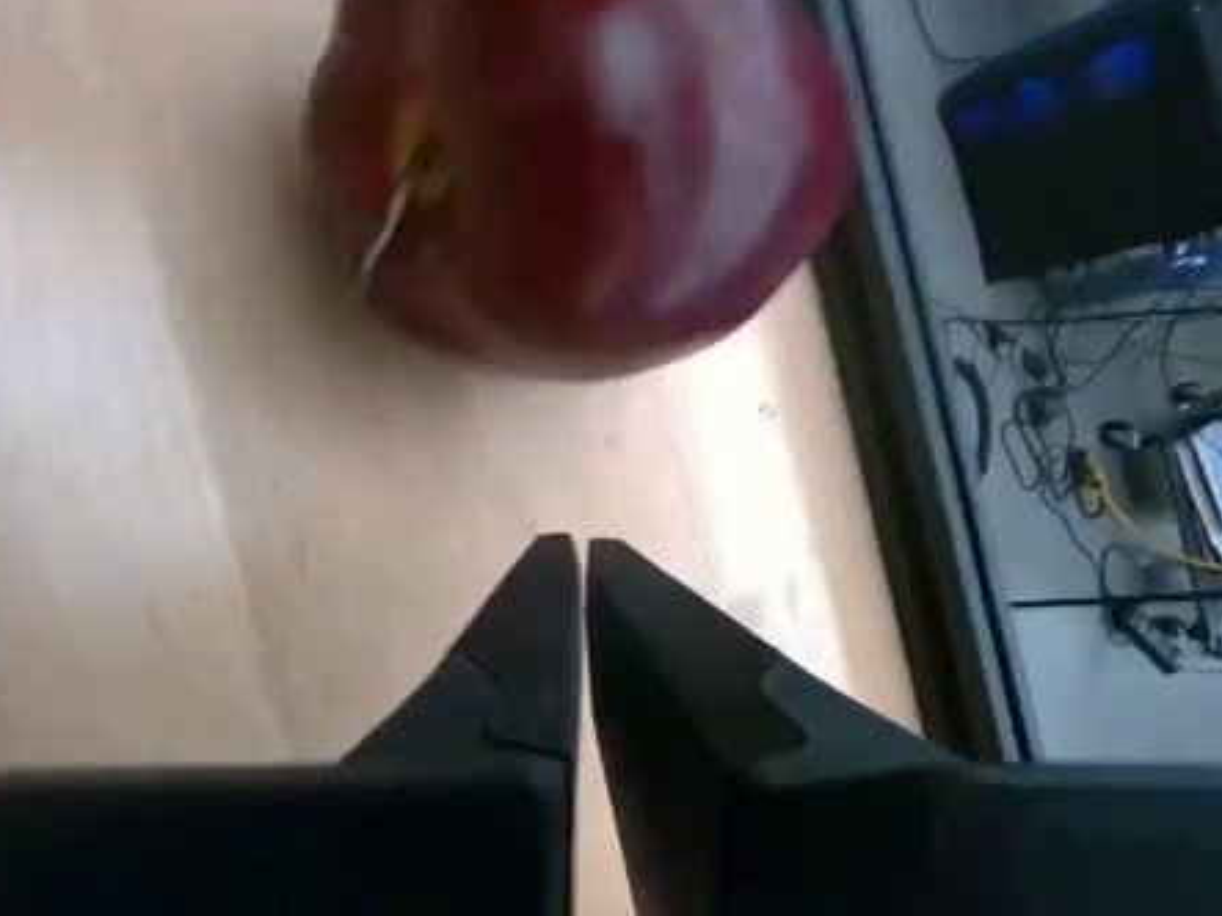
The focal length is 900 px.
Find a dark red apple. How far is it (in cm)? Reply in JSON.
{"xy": [583, 86], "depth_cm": 10.8}
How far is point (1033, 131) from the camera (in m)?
1.961
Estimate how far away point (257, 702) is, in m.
0.134
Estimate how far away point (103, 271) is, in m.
0.129
